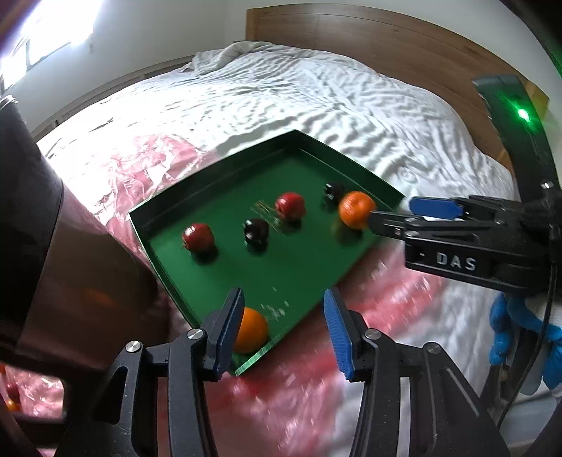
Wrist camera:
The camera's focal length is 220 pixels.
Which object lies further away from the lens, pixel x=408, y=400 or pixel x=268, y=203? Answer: pixel x=268, y=203
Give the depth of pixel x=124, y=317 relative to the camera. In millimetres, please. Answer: Approximately 121 mm.
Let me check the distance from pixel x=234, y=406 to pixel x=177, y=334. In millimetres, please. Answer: Roughly 88 mm in a straight line.
